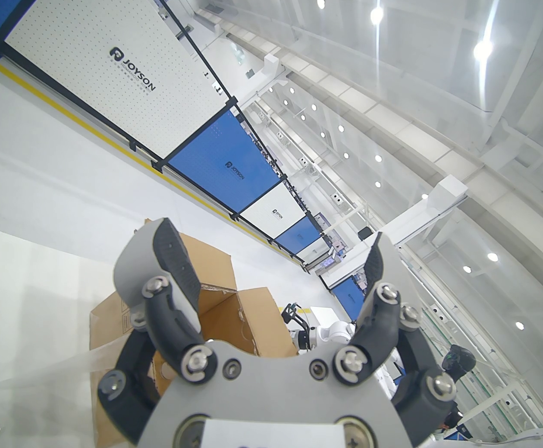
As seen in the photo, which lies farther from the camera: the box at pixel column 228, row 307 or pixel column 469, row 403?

Pixel column 469, row 403

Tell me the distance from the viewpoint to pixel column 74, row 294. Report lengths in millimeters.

~396 mm

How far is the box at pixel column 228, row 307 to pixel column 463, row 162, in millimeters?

~8691 mm

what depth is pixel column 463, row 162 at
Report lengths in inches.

~242.8 in

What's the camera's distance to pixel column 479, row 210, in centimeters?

~618.5 cm

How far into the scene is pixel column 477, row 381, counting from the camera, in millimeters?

~6705 mm

